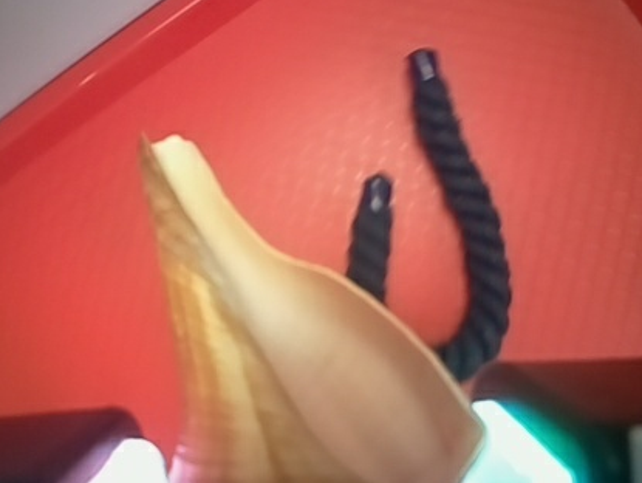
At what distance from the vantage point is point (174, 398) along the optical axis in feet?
0.782

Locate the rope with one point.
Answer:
[464, 214]

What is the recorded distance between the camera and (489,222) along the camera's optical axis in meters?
0.215

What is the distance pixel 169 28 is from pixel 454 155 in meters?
0.143

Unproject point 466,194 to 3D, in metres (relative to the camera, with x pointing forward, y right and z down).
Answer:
(0.216, 0.061, -0.020)

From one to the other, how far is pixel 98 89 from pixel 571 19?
0.221 metres

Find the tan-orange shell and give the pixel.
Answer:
[305, 400]

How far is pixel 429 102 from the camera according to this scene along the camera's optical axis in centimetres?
21.8

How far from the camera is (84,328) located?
0.795ft

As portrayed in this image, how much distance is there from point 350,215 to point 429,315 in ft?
0.185

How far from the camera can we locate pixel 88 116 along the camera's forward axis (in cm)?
24.2

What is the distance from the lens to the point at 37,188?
24.5 cm

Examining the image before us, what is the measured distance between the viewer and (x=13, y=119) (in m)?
0.240

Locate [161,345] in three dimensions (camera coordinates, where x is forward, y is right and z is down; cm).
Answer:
(23.9, -7.5, 4.9)

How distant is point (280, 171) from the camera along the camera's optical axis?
234 mm

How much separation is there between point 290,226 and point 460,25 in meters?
0.119
